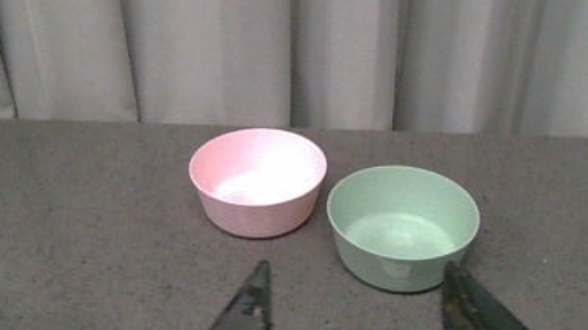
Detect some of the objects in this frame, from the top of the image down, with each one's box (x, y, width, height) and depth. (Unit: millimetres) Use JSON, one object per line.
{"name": "pink bowl", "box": [189, 128, 138, 111], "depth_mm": 605}
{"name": "light green bowl", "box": [327, 165, 154, 128], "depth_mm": 549}

